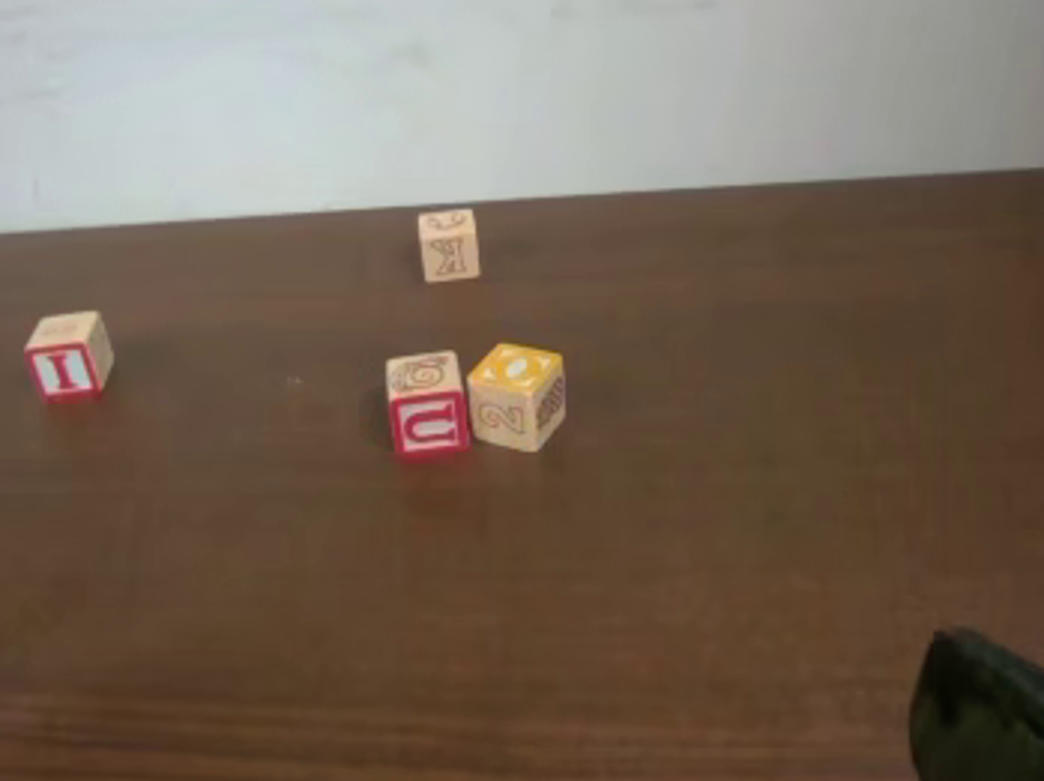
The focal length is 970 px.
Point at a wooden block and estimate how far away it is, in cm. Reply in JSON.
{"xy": [519, 381], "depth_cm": 39.1}
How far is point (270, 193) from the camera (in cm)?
63.9
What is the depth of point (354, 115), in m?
0.608
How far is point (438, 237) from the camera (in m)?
0.526
